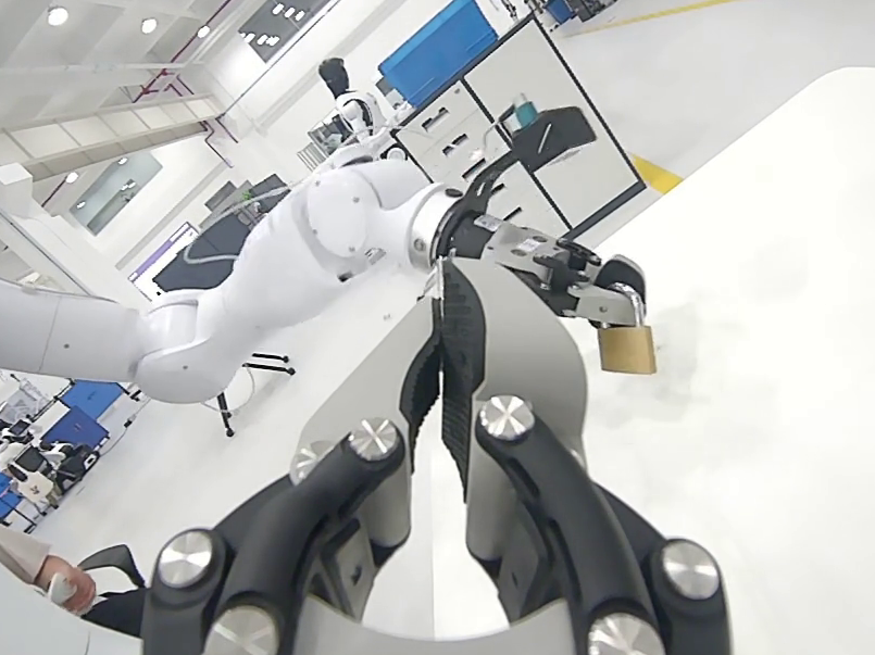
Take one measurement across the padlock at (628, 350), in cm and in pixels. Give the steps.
Real size: about 3.9 cm
Opposite edges: (600, 353), (654, 349)
Size in the image = sqrt((654 - 600)^2 + (353 - 349)^2) = 54 px
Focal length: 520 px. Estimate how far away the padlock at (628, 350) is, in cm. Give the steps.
Distance from the camera = focal length * real size / size in the image = 520 * 3.9 / 54 = 37.6 cm
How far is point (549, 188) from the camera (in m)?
2.45
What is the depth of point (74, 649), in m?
0.36
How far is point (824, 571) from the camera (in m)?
0.24
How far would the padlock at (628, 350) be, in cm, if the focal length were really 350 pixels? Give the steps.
Distance from the camera = focal length * real size / size in the image = 350 * 3.9 / 54 = 25.3 cm
